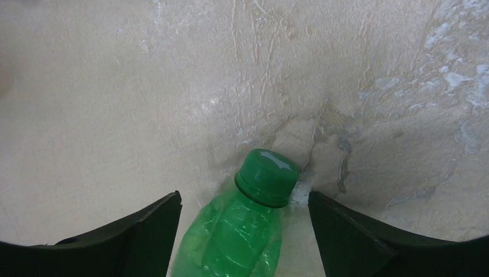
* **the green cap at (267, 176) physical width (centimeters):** 3.1
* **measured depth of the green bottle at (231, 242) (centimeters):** 13.1
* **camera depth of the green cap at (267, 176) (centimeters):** 13.4
